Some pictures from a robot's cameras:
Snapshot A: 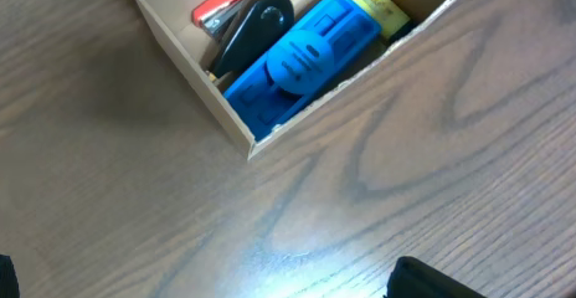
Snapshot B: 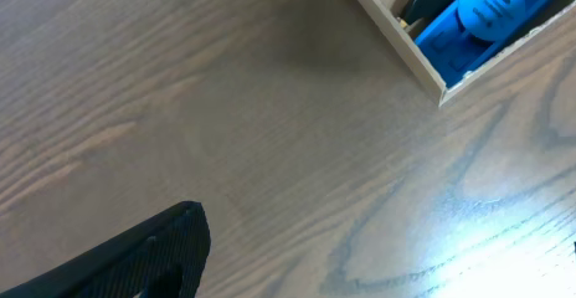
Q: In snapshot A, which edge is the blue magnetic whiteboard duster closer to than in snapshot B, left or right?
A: left
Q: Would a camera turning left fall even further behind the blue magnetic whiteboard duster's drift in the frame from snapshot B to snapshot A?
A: no
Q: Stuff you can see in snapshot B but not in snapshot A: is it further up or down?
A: down
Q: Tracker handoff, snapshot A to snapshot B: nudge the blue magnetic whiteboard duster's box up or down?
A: up
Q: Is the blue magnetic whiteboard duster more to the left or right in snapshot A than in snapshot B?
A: left
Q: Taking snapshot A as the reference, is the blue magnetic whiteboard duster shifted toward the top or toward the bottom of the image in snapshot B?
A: toward the top
